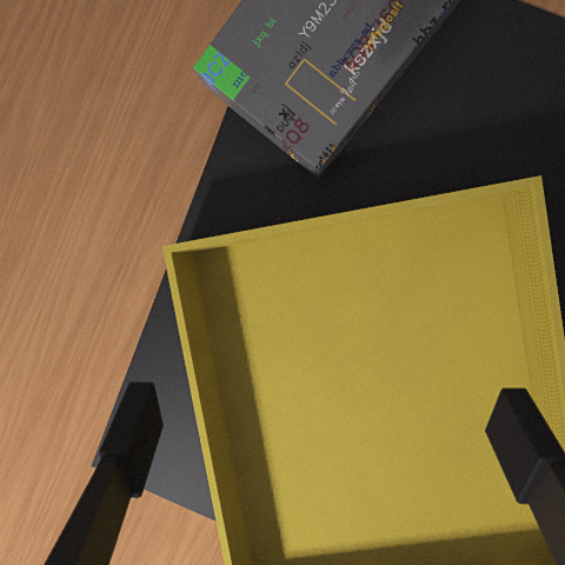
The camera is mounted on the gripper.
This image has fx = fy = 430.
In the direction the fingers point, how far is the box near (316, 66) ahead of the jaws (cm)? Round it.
18cm
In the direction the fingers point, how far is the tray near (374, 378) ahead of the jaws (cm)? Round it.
12cm
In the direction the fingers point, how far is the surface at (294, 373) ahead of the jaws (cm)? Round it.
12cm
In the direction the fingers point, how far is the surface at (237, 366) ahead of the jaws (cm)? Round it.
12cm
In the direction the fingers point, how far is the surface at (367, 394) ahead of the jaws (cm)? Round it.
11cm
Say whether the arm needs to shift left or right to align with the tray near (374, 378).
right
